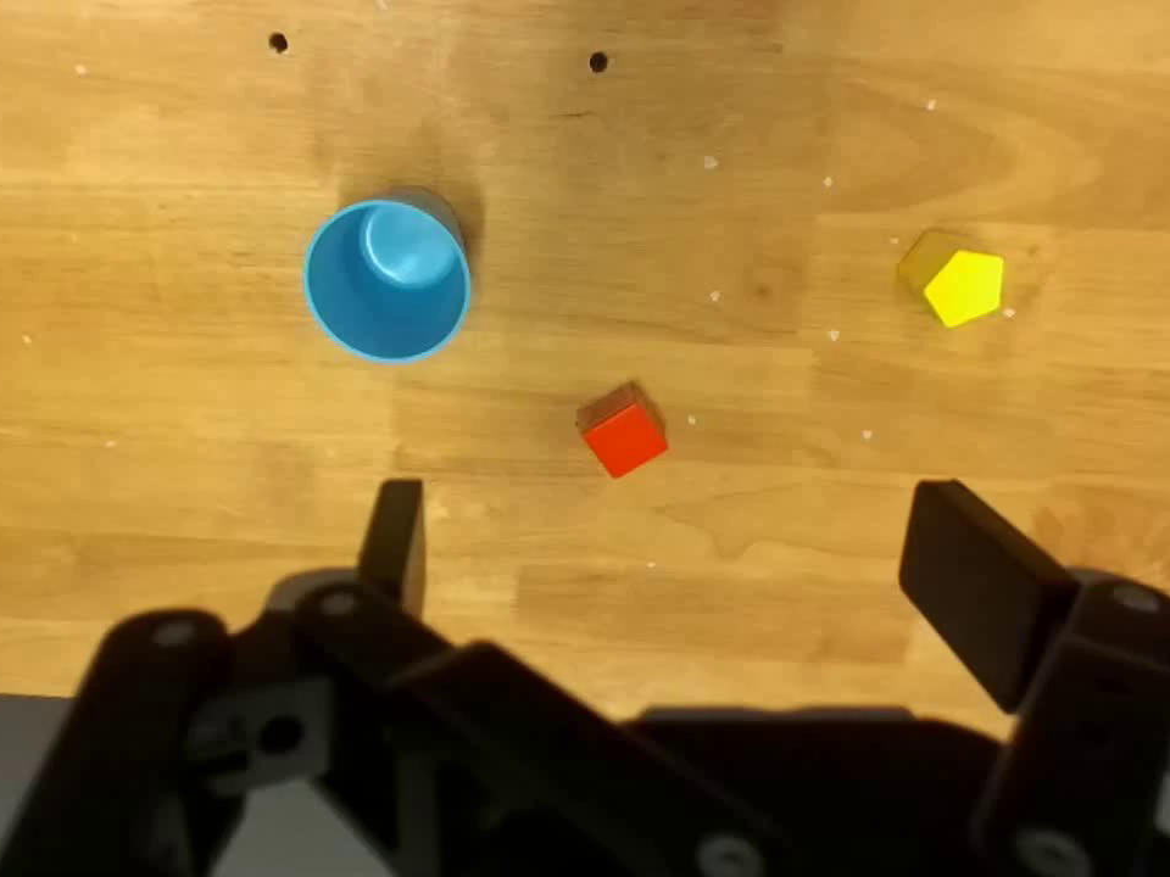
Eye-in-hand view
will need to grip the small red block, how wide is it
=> 4.6cm
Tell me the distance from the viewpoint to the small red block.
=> 51.9cm
